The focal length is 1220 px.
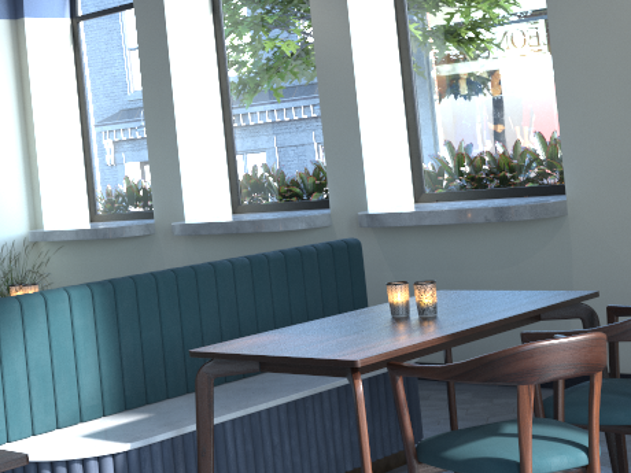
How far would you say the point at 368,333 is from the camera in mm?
4031

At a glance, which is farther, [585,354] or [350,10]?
[350,10]

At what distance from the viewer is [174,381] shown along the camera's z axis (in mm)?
4840

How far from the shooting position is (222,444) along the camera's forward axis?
445 cm

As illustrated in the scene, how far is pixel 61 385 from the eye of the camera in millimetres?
4402

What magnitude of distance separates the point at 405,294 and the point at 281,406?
0.72m

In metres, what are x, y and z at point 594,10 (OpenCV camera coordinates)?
(1.42, -1.16, 6.32)

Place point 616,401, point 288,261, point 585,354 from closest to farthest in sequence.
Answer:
point 585,354 < point 616,401 < point 288,261

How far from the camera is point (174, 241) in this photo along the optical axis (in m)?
8.51

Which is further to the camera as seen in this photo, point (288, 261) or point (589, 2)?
point (589, 2)

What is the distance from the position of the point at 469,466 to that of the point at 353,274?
7.37 feet

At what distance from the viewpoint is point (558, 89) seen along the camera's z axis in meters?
6.50

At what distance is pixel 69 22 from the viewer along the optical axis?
31.8 ft

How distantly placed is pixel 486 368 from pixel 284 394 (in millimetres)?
1467

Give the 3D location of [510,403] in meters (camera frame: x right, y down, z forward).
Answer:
(0.98, 0.84, 6.43)

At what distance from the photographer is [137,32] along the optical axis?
8520mm

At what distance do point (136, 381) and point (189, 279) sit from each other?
1.60 feet

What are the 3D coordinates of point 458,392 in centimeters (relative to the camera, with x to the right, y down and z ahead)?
(77, 84, 681)

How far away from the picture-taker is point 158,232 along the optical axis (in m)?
8.60

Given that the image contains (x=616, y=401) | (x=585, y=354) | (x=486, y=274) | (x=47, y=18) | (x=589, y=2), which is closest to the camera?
(x=585, y=354)

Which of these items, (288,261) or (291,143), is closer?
(288,261)

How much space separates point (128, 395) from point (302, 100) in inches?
157

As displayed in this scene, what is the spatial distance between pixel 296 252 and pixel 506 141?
2.32 meters
